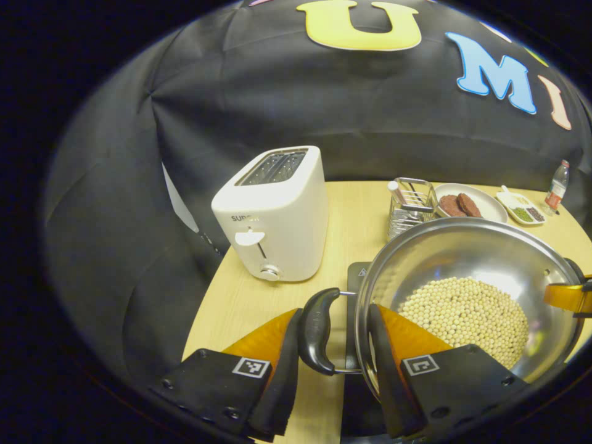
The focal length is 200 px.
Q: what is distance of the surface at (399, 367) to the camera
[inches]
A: I'd say 2.1 in.
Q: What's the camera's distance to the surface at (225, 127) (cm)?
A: About 48.8 cm from the camera.
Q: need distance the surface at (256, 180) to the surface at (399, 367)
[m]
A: About 0.279 m apart.
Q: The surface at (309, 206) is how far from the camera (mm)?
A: Somewhere near 253 mm.
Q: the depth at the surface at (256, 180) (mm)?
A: The surface at (256, 180) sits about 275 mm away.
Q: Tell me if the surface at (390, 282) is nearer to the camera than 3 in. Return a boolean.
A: false
